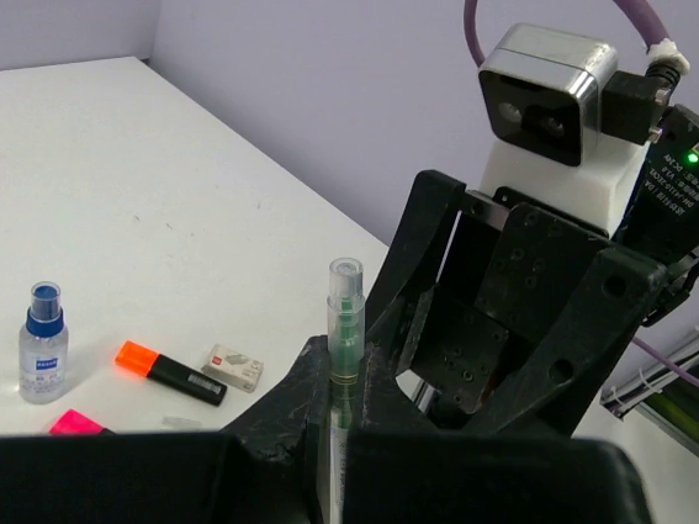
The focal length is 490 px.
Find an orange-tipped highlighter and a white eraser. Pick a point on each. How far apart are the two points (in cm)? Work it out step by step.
Orange-tipped highlighter: pixel (171, 374), depth ~ 45.7 cm
White eraser: pixel (233, 366), depth ~ 49.2 cm
Gap in the image plane ~ 4.9 cm
Depth gap = 49.2 - 45.7 = 3.5 cm
Distance = sqrt(gap in the image plane**2 + depth gap**2) = sqrt(4.9**2 + 3.5**2) = 6.0 cm
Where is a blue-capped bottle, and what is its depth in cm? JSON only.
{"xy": [42, 345], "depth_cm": 35.0}
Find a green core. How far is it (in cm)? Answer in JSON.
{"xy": [344, 323], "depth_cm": 12.0}
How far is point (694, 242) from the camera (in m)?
0.222
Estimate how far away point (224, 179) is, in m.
0.713
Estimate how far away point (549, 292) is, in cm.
18.7
